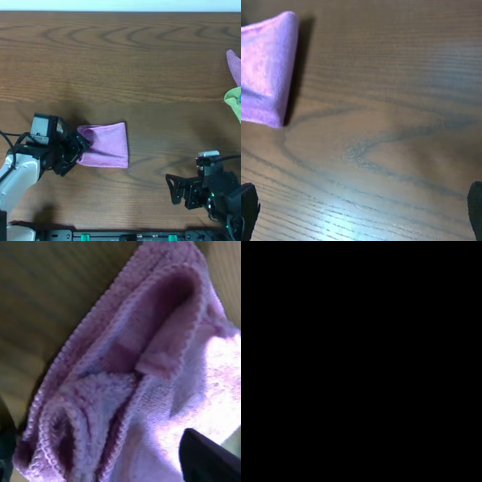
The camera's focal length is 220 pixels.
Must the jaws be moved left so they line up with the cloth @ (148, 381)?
No.
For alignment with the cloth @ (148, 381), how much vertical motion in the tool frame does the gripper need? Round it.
Up 3 cm.
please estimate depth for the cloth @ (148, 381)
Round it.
8 cm.
